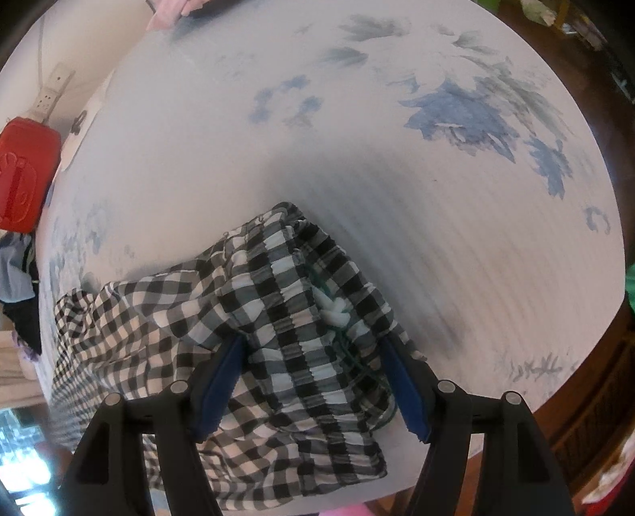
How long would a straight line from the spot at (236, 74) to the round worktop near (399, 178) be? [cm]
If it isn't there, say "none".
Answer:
17.9 centimetres
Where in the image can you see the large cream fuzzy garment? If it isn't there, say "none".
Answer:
none
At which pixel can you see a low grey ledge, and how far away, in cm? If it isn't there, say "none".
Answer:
none
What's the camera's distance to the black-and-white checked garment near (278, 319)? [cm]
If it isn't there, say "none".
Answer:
10.1 centimetres
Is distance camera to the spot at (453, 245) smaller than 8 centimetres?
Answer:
no
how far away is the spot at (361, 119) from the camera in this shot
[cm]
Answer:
13.9 centimetres
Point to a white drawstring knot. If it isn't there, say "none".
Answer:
(334, 313)
